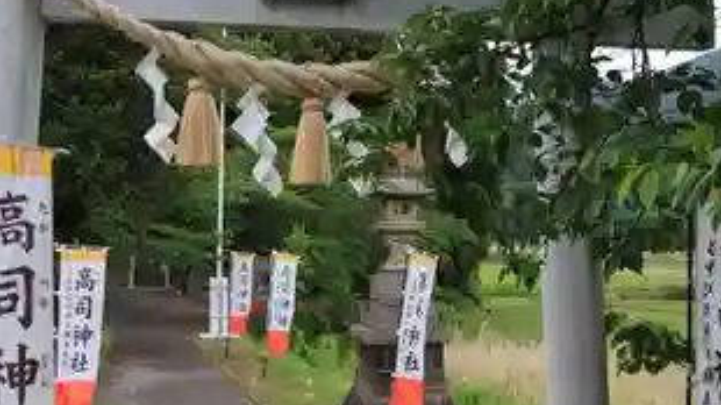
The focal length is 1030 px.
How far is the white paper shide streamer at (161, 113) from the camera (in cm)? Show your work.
Edges: (153, 50), (165, 162)
Actual span: about 36.7 cm
Span in the image = sqrt((165 - 153)^2 + (162 - 50)^2) = 113 px
Distance from the camera = focal length * actual span / span in the image = 1030 * 36.7 / 113 = 334.5 cm
